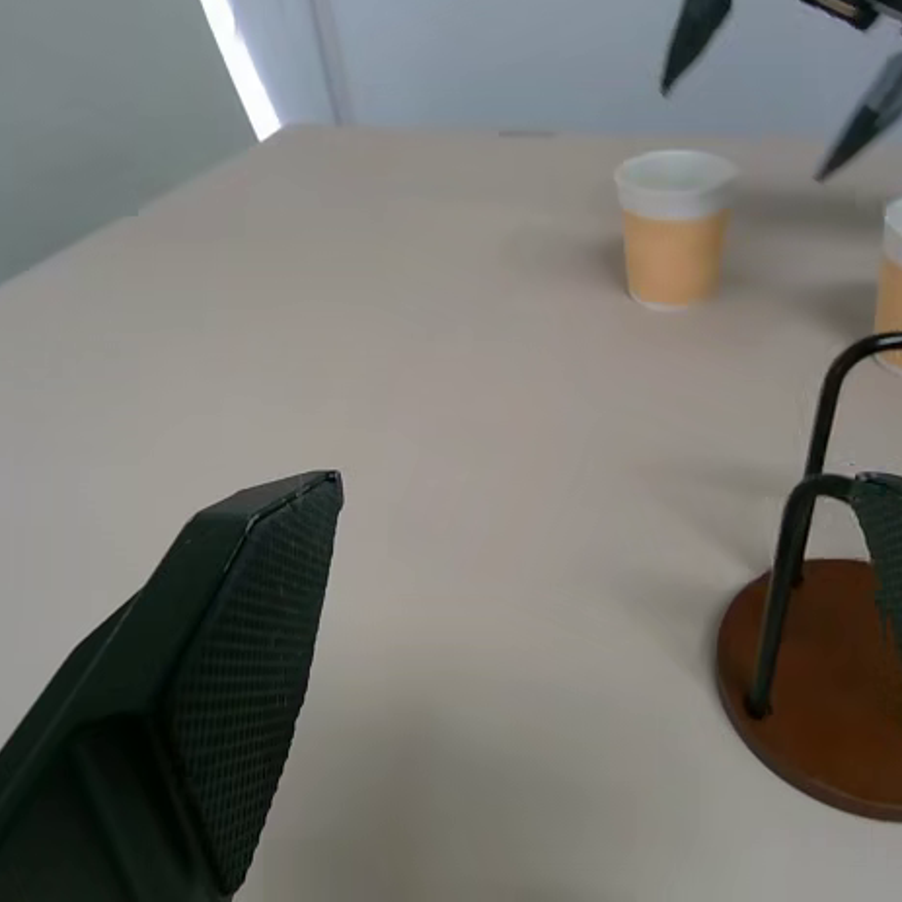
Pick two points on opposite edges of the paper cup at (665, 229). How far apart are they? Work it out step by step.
Real span: about 5.8 cm
Edge pixels: (624, 229), (725, 229)
Span in pixels = 725 - 624 = 101 px
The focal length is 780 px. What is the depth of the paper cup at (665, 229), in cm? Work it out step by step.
Depth = focal length * real span / span in pixels = 780 * 5.8 / 101 = 44.8 cm
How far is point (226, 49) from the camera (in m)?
0.885
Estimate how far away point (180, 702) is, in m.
0.061
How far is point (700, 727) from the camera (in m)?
0.255
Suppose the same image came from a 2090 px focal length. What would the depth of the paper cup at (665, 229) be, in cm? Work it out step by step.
Depth = focal length * real span / span in pixels = 2090 * 5.8 / 101 = 120.0 cm
